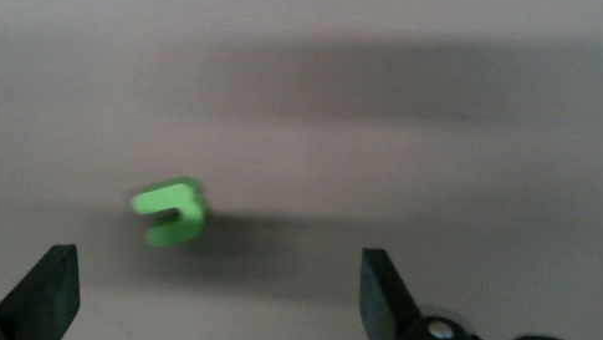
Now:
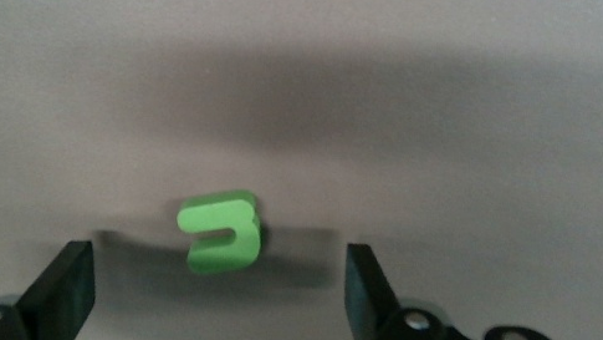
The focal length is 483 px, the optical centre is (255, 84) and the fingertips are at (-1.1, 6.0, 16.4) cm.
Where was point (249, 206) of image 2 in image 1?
[190, 189]
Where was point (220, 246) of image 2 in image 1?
[172, 223]
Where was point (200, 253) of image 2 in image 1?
[156, 230]
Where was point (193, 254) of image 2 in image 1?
[150, 231]
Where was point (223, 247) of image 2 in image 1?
[174, 223]
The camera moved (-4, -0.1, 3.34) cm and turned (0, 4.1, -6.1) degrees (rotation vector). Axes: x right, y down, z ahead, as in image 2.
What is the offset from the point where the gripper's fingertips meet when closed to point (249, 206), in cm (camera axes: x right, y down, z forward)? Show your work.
Same point in image 1: (190, 189)
Lens distortion: small
Corrected for the turn = (190, 189) rotated by (0, -4.1, 6.1) degrees = (143, 181)
Disparity in x = 143 - 249 = -106 px
Pixels from centre = 143 - 255 = -112 px
Depth = (focal length · move right - pixels from centre · move ahead) / disparity = (483 · (-4) - (-112) · 3.34) / (-106) = (-1932 - (-374.08)) / (-106) = -1557.92 / (-106) = 14.7 cm
Right of the camera = (x - centre x) · depth / focal length = (249 - 255) · 14.7 / 483 = -0.2 cm
Down from the camera = (y - centre y) · depth / focal length = (206 - 84) · 14.7 / 483 = 3.7 cm
Offset = (right, down, depth) - fingertips = (-0.2, 3.7, 14.7) - (-1.1, 6.0, 16.4) = (0.9, -2.3, -1.7) cm
If I closed now, would that point be between the fingertips? no
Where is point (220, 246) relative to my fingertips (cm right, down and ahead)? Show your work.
Same point in image 1: (172, 223)
Lens distortion: small
Corrected for the turn = (172, 223) rotated by (0, -4.1, 6.1) degrees = (121, 214)
Disparity in x = 121 - 220 = -99 px
Pixels from centre = 121 - 255 = -134 px
Depth = (focal length · move right - pixels from centre · move ahead) / disparity = (483 · (-4) - (-134) · 3.34) / (-99) = (-1932 - (-447.56)) / (-99) = -1484.44 / (-99) = 15.0 cm
Right of the camera = (x - centre x) · depth / focal length = (220 - 255) · 15.0 / 483 = -1.1 cm
Down from the camera = (y - centre y) · depth / focal length = (246 - 84) · 15.0 / 483 = 5.0 cm
Offset = (right, down, depth) - fingertips = (-1.1, 5.0, 15.0) - (-1.1, 6.0, 16.4) = (0.0, -1.0, -1.4) cm
If I closed now, would that point be between the fingertips? maybe
